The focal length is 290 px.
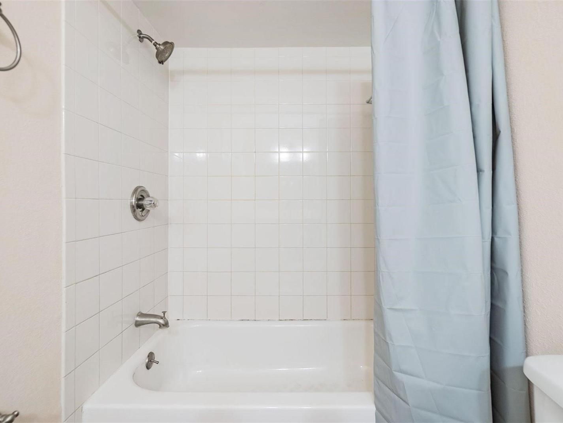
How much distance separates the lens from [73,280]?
0.97m

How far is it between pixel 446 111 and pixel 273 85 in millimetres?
1172

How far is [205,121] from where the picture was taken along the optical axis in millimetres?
1732

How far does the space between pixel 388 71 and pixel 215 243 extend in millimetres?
1289

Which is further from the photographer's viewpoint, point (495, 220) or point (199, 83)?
point (199, 83)

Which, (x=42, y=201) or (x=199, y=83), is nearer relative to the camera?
(x=42, y=201)

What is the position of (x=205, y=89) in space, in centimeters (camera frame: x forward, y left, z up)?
(173, 45, 72)

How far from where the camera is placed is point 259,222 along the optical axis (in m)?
1.72

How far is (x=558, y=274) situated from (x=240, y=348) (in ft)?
4.88

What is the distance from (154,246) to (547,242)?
1572mm

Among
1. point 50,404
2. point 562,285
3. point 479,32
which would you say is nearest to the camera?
point 562,285

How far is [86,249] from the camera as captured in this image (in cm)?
103

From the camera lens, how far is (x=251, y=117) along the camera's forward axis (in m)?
1.72

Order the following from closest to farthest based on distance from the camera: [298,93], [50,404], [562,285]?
1. [562,285]
2. [50,404]
3. [298,93]

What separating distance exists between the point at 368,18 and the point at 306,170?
2.71 ft

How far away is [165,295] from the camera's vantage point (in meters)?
1.70

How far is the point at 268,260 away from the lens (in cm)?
172

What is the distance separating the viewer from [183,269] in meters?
1.74

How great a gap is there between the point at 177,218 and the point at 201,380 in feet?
2.97

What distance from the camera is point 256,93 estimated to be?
172cm

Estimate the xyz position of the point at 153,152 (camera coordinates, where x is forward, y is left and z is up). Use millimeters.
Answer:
(1548, 664, 310)

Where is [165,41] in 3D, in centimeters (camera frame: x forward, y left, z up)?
(134, 52, 77)

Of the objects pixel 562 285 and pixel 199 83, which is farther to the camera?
pixel 199 83
